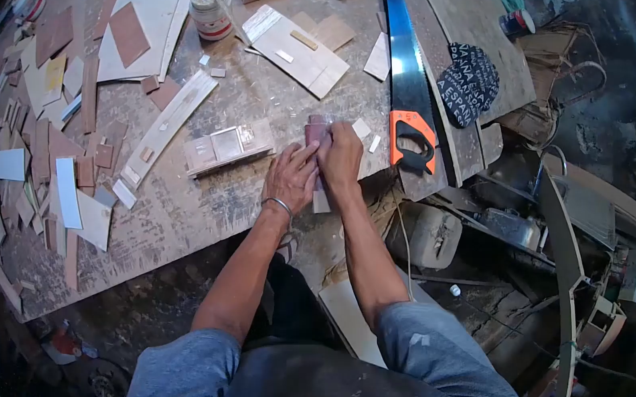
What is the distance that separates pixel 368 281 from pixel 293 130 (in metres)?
0.316

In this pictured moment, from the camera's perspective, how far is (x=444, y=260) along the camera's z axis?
3.585 feet

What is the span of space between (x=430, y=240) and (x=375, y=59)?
0.853 meters

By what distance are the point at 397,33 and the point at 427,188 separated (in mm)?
401

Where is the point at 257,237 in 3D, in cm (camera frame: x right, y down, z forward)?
(-9.8, 6.4, 39.4)

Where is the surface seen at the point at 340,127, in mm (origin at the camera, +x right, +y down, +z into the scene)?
(41, -125, 423)

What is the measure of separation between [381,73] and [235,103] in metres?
0.330

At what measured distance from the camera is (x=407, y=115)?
504 mm

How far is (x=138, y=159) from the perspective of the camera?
1.300 ft

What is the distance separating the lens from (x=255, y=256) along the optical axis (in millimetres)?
368

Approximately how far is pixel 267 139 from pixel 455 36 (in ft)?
2.153

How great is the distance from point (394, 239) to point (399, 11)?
3.581ft

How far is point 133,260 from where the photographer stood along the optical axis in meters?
0.427

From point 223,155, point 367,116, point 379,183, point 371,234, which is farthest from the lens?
point 379,183

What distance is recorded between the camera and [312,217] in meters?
1.282

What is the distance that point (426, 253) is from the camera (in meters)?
1.056

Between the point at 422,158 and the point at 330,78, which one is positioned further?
the point at 422,158

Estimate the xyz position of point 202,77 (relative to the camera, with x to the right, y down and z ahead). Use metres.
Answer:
(-0.227, -0.237, 0.403)

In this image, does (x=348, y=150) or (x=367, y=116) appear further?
(x=367, y=116)

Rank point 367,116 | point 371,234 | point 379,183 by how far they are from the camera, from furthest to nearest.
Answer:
point 379,183, point 367,116, point 371,234

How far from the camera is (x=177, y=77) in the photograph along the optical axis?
1.311 feet

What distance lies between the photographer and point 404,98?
1.652 feet
